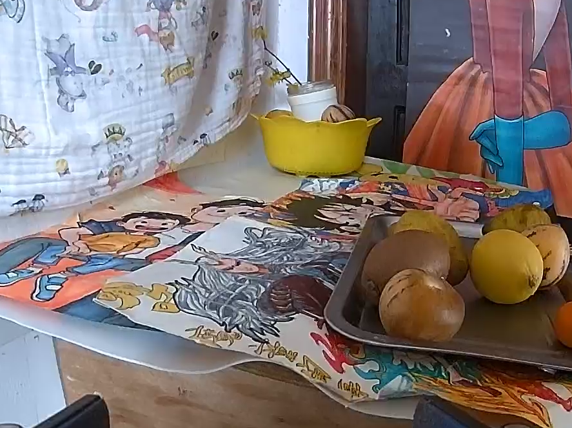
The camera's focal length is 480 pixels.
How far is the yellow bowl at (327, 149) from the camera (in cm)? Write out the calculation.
Real size ≈ 16.9 cm
Edges: (263, 141), (366, 148)
Apparent size = √((366 - 263)² + (148 - 141)²) = 103 px
Depth = focal length × real size / apparent size = 480 × 16.9 / 103 = 78.8 cm
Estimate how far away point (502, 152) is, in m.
0.987
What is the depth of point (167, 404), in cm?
43.7
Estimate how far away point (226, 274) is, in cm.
36.2
